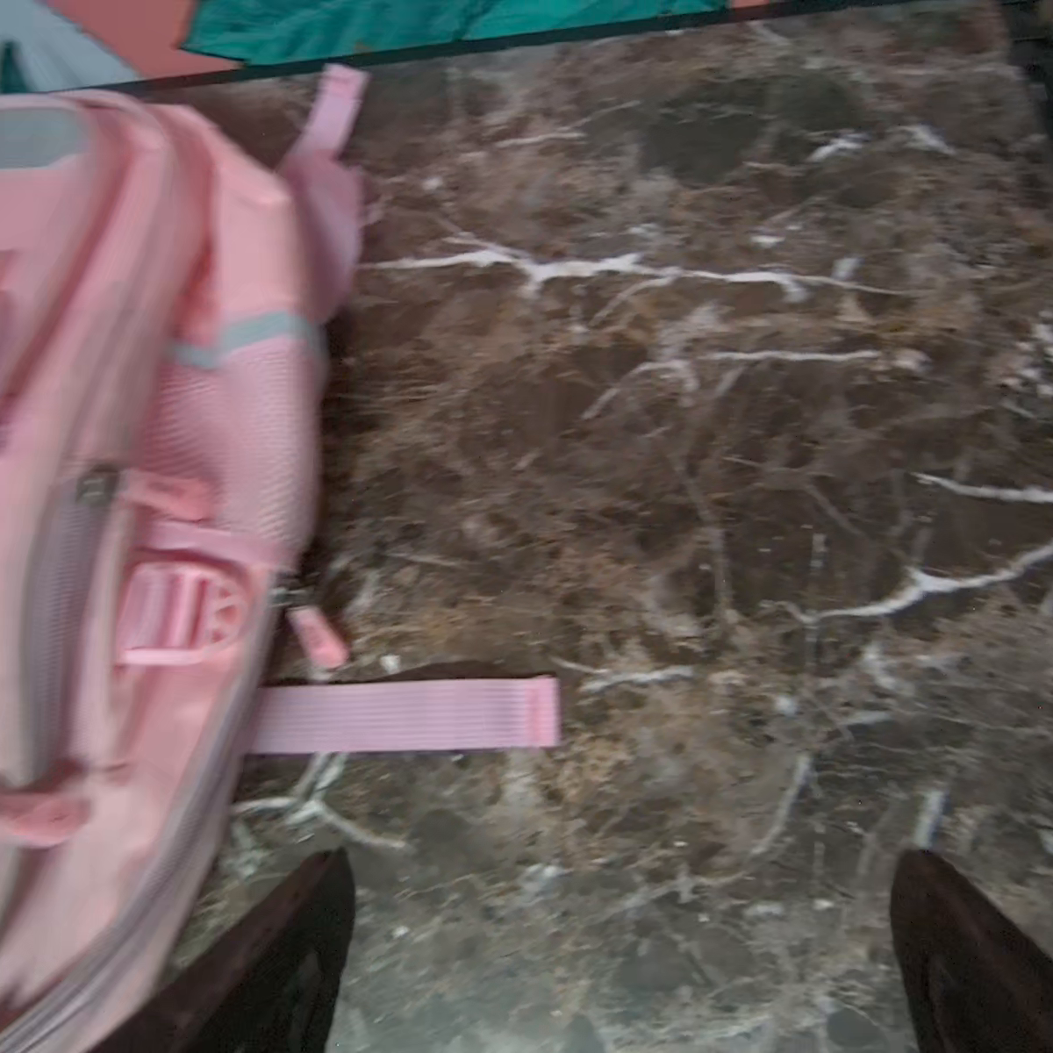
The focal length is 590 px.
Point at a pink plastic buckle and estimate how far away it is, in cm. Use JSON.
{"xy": [181, 608], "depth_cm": 20.9}
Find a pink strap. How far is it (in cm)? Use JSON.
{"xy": [409, 714], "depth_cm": 24.2}
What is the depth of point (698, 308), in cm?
29.6
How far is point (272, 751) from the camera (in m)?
0.24
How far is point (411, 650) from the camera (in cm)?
25.5
